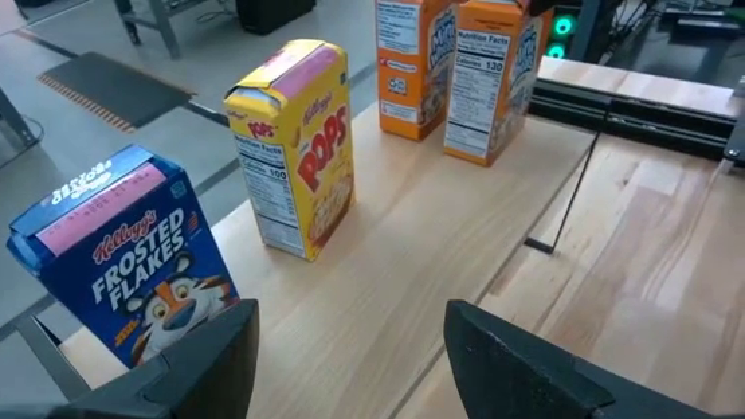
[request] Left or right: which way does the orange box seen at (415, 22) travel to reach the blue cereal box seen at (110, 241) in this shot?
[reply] Left.
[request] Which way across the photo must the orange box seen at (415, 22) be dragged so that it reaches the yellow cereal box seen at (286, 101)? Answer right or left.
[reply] Left.
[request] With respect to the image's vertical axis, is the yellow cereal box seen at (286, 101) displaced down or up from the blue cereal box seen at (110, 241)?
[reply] Up.
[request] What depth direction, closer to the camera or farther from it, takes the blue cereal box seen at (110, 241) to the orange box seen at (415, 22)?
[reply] Farther.
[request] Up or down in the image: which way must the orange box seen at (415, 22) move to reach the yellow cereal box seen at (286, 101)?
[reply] Down.
